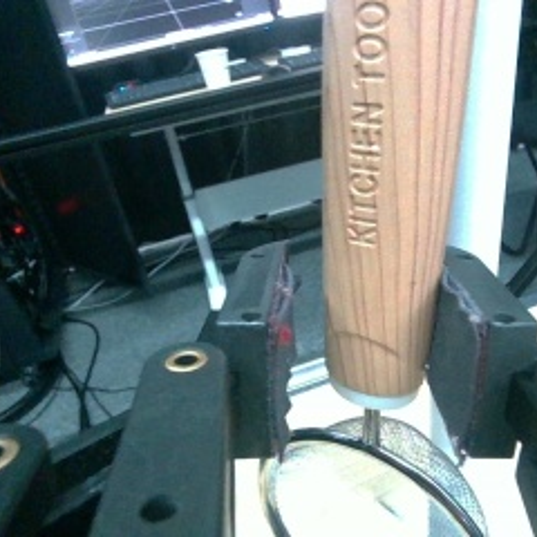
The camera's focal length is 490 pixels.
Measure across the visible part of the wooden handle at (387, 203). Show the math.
Physical size ≈ 2.1 cm
Edges: (325, 202), (448, 205)
Size in pixels = √((448 − 325)² + (205 − 202)²) = 123 px
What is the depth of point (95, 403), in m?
1.314
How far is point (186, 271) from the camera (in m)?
1.829
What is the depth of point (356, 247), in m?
0.086
